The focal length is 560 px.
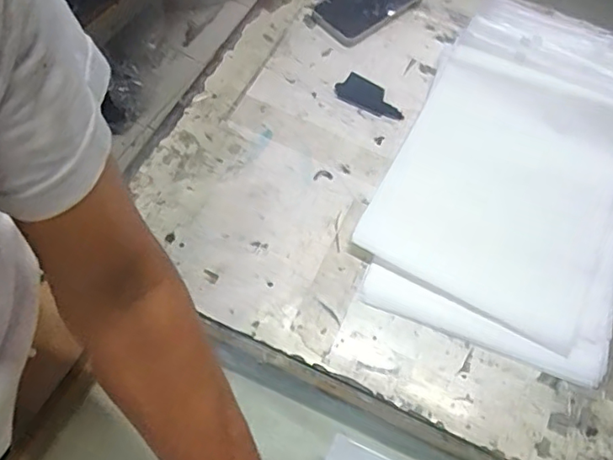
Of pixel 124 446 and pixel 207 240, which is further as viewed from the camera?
pixel 207 240

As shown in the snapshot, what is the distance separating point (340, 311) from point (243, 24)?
415 mm

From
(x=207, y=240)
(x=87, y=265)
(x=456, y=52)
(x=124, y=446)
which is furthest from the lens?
(x=456, y=52)

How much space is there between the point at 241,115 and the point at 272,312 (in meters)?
0.249

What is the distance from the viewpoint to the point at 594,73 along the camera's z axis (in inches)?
27.27

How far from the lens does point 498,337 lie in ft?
1.866

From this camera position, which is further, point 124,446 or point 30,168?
point 124,446

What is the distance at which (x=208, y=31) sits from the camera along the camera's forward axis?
67.70 inches

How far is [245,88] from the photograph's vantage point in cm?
69.8

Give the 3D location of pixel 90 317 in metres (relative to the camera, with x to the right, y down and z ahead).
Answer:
(-0.140, 0.057, 0.364)

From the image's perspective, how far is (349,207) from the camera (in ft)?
2.060

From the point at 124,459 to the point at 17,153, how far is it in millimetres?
350

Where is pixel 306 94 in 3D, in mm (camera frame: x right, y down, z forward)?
(1, -169, 702)

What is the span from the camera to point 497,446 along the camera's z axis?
520 mm

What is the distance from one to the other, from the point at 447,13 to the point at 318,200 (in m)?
0.357

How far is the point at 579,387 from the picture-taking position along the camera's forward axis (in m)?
0.551

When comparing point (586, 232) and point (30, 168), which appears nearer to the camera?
point (30, 168)

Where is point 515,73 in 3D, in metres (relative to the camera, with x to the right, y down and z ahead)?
(0.262, -0.196, 0.699)

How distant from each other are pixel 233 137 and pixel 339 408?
326 millimetres

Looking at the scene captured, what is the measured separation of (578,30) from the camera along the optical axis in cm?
75.8

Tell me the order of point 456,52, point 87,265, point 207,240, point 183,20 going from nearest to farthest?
point 87,265
point 207,240
point 456,52
point 183,20

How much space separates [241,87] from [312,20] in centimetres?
15.1

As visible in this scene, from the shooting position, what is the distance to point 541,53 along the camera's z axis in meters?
0.701
